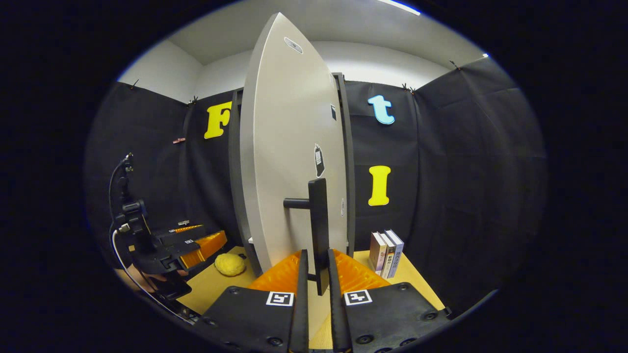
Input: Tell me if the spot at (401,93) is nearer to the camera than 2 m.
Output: yes
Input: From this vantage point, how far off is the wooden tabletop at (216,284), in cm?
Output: roughly 34 cm
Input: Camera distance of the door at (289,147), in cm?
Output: roughly 14 cm
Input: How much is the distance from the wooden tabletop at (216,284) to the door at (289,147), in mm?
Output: roughly 568 mm
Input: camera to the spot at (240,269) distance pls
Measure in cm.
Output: roughly 43 cm
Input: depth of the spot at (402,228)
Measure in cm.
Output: roughly 106 cm
